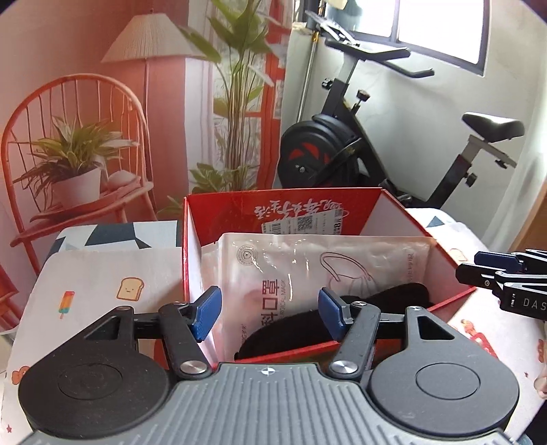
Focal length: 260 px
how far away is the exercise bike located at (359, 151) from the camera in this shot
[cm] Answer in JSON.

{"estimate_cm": 87.5}

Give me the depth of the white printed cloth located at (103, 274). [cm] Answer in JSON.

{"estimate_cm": 31.7}

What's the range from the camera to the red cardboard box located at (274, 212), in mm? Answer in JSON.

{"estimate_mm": 324}

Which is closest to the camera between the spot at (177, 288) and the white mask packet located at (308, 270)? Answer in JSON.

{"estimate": "white mask packet located at (308, 270)"}

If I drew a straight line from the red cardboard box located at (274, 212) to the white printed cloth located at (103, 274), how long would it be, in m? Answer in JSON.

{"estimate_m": 0.269}

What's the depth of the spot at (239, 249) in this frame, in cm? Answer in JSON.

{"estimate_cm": 20.9}

